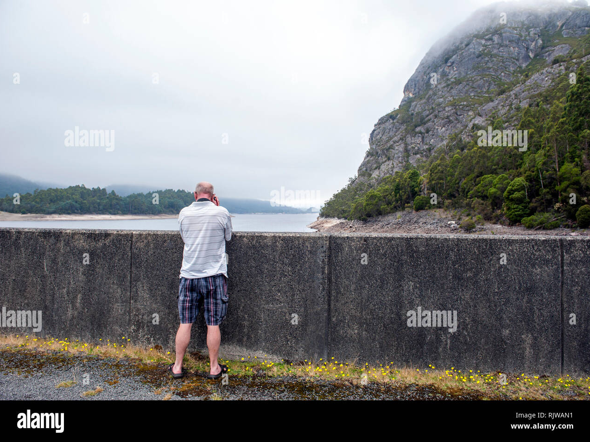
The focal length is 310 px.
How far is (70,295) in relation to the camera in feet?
13.4

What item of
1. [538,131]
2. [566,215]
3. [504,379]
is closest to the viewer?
[504,379]

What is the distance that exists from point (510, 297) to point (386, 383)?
1.67 m

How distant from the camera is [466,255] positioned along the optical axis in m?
3.49

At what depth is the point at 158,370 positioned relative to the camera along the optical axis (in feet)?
11.2

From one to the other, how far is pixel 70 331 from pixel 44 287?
2.29 ft

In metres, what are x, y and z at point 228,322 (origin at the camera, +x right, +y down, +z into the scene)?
(-0.82, 1.25, 3.80)

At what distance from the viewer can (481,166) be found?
2804 inches

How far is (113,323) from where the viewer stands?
3997mm

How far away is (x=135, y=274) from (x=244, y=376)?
6.26ft

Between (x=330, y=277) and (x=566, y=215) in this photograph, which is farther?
(x=566, y=215)

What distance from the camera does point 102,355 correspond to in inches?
149

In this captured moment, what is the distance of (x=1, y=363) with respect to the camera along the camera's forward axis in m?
3.48

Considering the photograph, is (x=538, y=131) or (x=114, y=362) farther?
(x=538, y=131)

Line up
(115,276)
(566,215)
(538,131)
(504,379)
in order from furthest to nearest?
(538,131), (566,215), (115,276), (504,379)

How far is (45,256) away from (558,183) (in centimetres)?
6417

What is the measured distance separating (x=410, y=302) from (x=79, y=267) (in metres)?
4.20

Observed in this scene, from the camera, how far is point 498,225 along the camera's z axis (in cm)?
5494

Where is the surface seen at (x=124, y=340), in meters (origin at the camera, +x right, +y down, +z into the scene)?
(-2.18, 1.53, 3.96)

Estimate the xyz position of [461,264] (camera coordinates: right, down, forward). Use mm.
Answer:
(1880, 493, 3493)
